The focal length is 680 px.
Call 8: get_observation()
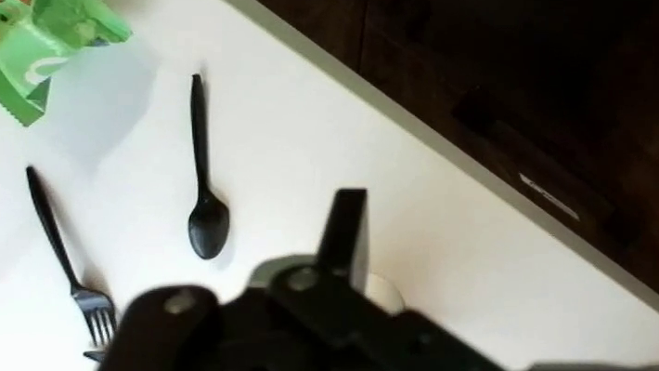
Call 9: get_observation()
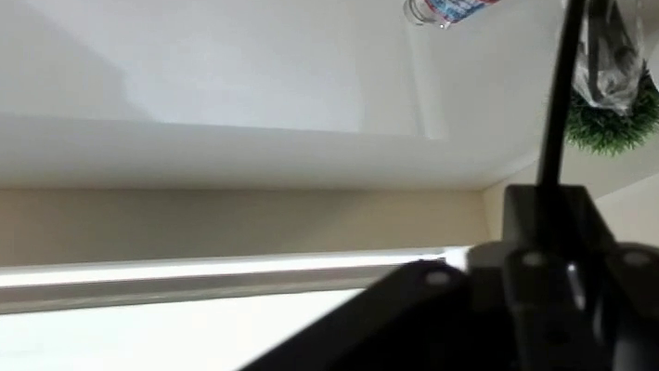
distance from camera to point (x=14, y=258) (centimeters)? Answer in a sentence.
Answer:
Judging by eye, point (x=14, y=258) is 87.7 cm from the camera.
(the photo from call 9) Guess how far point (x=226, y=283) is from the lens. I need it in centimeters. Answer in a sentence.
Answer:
Point (x=226, y=283) sits 102.5 cm from the camera.
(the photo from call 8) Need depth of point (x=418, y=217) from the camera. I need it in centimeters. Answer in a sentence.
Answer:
The depth of point (x=418, y=217) is 48.1 cm.
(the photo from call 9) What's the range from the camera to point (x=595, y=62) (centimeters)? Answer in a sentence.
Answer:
The photo places point (x=595, y=62) at a depth of 26.8 cm.
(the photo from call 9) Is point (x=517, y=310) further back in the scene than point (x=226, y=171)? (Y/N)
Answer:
N
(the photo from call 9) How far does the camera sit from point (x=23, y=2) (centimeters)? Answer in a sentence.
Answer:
Relative to the camera, point (x=23, y=2) sits at a depth of 54.6 cm.
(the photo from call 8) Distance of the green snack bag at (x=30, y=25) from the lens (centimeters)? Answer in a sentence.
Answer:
The green snack bag at (x=30, y=25) has a depth from the camera of 39.6 cm.
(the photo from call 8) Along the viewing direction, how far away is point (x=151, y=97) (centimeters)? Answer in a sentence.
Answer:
In camera coordinates, point (x=151, y=97) has a depth of 45.2 cm.
